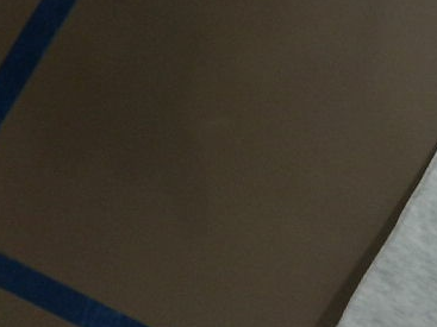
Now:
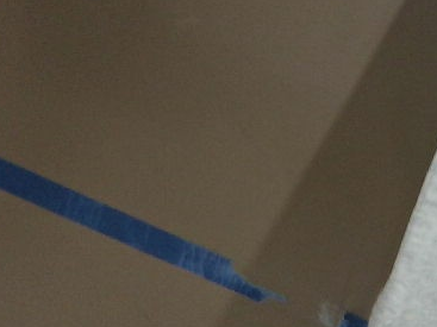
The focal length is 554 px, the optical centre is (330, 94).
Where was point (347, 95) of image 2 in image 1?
[379, 203]
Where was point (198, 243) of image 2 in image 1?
out of view
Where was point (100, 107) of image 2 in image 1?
[124, 210]
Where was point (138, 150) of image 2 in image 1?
[161, 256]
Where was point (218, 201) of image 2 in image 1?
[241, 313]
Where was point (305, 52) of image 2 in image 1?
[338, 158]
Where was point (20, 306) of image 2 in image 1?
out of view
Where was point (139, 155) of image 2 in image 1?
[162, 262]
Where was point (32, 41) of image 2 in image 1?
[57, 139]
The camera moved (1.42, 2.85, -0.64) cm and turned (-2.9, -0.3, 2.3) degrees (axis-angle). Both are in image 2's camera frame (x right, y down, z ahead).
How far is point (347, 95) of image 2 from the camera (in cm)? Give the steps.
In image 1: (379, 203)
Lens distortion: small
With the camera's turn undone = (379, 203) rotated by (2.9, 0.3, -2.3) degrees = (385, 172)
Shift in y = 172 - 95 = 77 px
Pixels from centre = 172 - 94 = 78 px
Depth = (focal length * move down - pixels from centre * move ahead) / shift = (554 * 2.85 - 78 * (-0.64)) / 77 = (1578.9 - (-49.92)) / 77 = 1628.82 / 77 = 21.2 cm
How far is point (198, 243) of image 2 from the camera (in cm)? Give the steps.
In image 1: out of view, so can't triangulate
Estimated depth ≈ 20.3 cm
